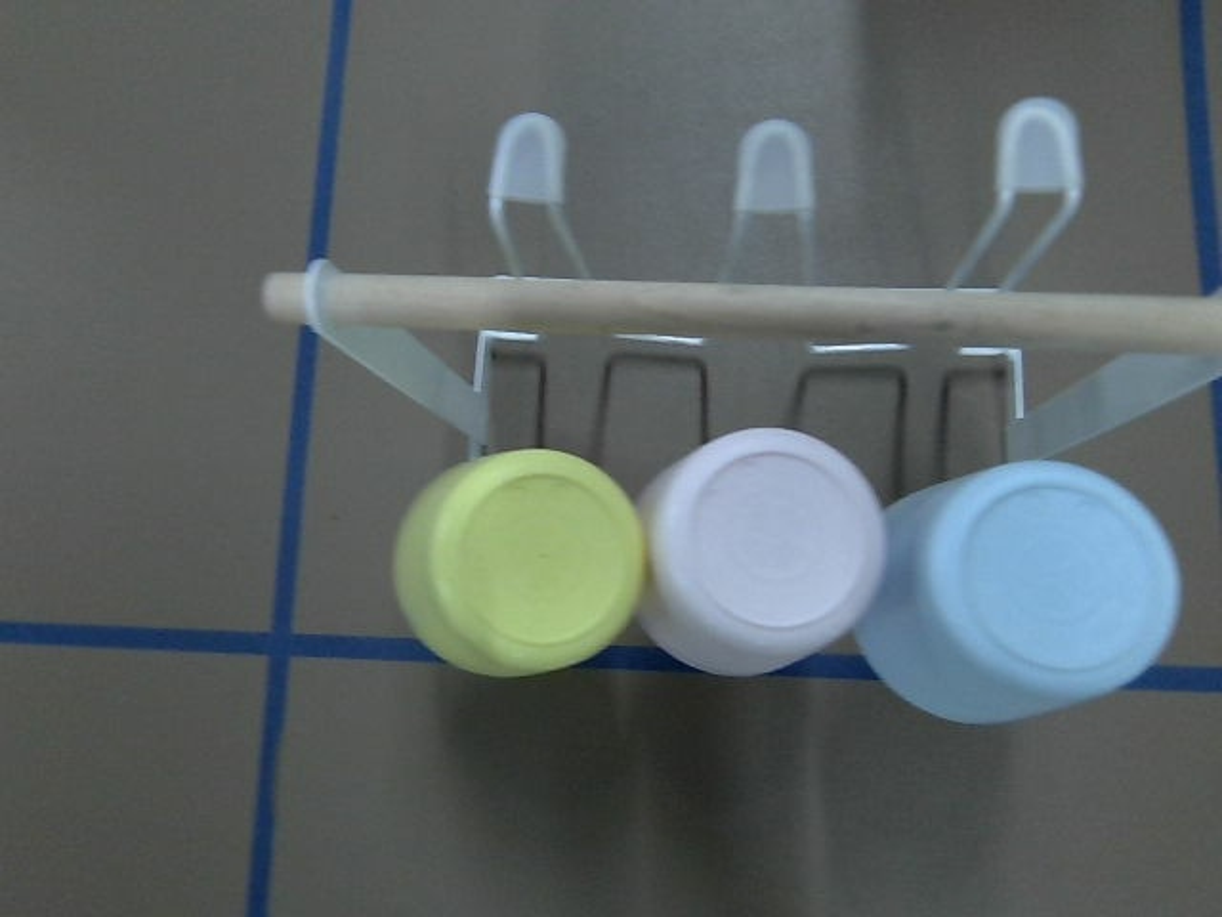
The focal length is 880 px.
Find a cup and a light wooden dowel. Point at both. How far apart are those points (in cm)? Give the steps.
Cup: at (1028, 597), depth ≈ 20.8 cm
Light wooden dowel: at (455, 304), depth ≈ 22.3 cm
Offset in the image plane ≈ 15.5 cm
Depth offset = 22.3 − 20.8 = 1.5 cm
Straight-line distance = √(offset in the image plane² + depth offset²) = √(15.5² + 1.5²) = 15.6 cm
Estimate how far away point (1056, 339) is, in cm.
20.5
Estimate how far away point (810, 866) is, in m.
0.352
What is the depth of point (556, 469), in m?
0.232
